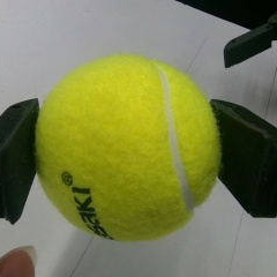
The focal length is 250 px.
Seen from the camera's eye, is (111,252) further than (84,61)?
No

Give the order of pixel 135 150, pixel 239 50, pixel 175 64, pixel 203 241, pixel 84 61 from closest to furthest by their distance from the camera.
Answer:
1. pixel 135 150
2. pixel 203 241
3. pixel 239 50
4. pixel 84 61
5. pixel 175 64

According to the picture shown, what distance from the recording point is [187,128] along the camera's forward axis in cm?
8.0

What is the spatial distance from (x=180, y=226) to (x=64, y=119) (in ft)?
0.177

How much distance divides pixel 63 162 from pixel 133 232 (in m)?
0.033

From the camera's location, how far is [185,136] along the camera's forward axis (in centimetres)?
7.9

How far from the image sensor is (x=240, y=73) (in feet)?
1.033

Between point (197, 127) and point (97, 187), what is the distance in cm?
3.7

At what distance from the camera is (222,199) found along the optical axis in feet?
0.691

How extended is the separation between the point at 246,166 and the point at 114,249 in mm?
112

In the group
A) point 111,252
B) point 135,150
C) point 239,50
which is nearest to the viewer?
point 135,150

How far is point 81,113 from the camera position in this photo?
0.250 ft

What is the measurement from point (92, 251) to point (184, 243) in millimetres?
65

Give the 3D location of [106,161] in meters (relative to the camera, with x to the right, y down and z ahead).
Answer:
(-0.010, 0.007, 0.074)

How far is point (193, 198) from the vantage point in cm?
8.5

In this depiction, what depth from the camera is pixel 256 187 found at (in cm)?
8.7

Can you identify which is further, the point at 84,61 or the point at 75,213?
the point at 84,61

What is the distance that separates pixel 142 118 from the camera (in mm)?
75

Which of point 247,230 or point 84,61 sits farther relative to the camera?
point 84,61

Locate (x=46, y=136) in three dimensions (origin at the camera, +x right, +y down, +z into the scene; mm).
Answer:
(-32, -1, 83)

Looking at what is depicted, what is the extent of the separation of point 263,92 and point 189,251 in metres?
0.208

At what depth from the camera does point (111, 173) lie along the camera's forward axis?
75 mm

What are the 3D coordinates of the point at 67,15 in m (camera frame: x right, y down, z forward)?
(-0.089, -0.154, 0.302)
